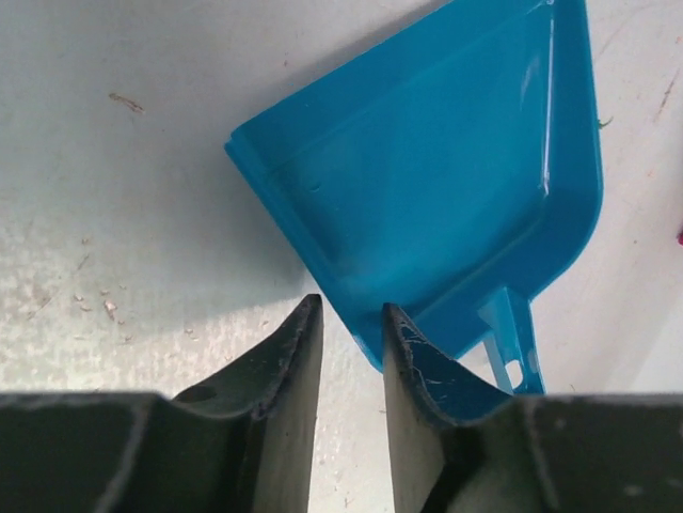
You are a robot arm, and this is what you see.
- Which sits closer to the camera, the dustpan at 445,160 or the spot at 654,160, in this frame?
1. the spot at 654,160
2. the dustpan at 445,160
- 2.
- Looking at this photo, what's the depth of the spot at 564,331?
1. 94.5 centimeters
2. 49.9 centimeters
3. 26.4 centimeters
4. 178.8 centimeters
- 3.
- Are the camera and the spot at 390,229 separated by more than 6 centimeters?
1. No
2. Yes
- 2.
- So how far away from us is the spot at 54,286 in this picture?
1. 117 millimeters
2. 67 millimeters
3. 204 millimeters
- 1.
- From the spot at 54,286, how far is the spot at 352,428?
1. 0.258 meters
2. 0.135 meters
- 2.
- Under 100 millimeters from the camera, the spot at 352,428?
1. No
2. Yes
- 1.
